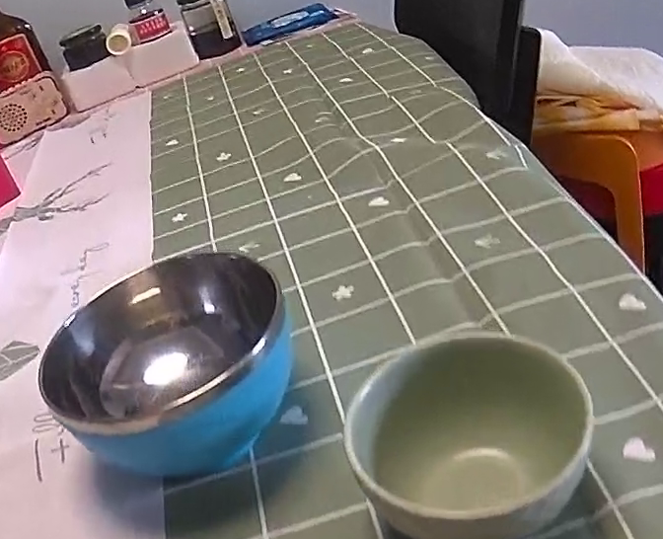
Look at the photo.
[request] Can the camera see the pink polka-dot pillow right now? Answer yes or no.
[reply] No
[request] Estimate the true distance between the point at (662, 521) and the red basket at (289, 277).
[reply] I can't tell, because I don't see any red basket.
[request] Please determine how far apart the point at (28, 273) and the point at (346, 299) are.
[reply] Approximately 0.312 m
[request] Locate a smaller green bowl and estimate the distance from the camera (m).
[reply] (472, 438), 0.322 m
